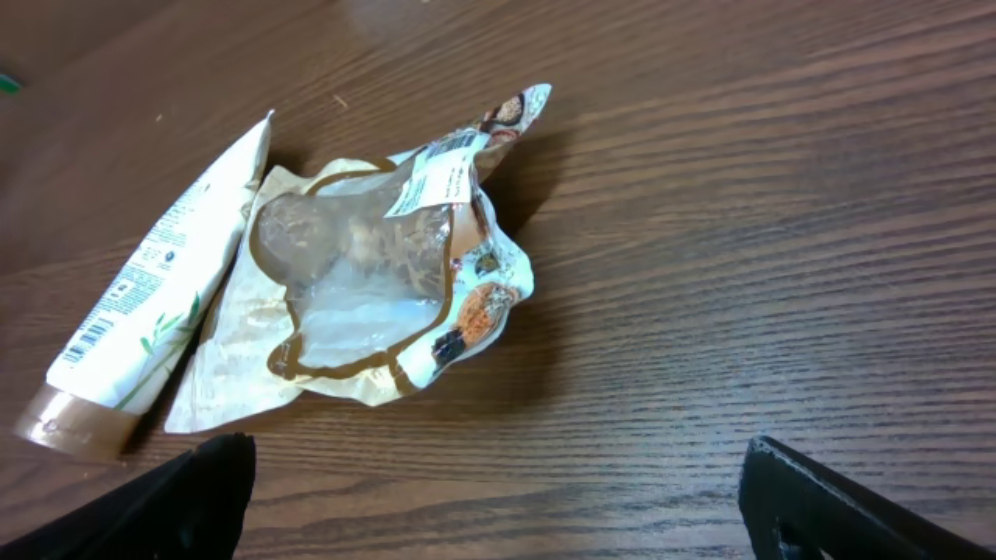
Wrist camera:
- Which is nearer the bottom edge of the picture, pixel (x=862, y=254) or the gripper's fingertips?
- The gripper's fingertips.
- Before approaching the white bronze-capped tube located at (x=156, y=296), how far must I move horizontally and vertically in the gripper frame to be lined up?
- 18.5 centimetres left, then 5.1 centimetres down.
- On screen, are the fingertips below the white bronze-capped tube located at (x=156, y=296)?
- Yes.
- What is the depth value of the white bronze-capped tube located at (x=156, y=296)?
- 27.3 centimetres.
